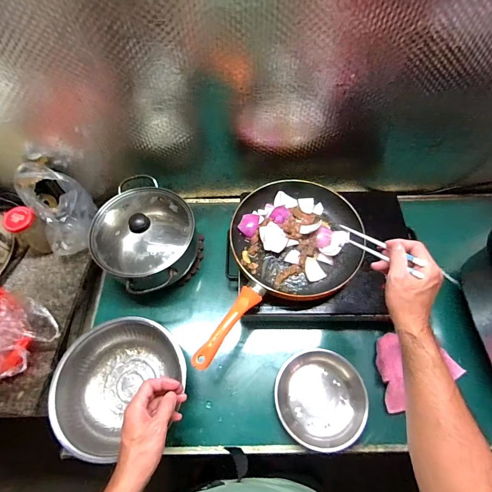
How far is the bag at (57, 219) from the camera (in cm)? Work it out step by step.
Endpoints: (28, 161), (83, 251)
Actual span: about 25.6 cm
Span in the image = sqrt((83 - 28)^2 + (251 - 161)^2) = 105 px
Focal length: about 310 px
Depth = focal length * actual span / span in the image = 310 * 25.6 / 105 = 75.6 cm
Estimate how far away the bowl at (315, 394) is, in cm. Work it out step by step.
Endpoints: (321, 348), (321, 452)
Actual span: about 19.8 cm
Span in the image = 452 - 348 = 104 px
Depth = focal length * actual span / span in the image = 310 * 19.8 / 104 = 59.0 cm
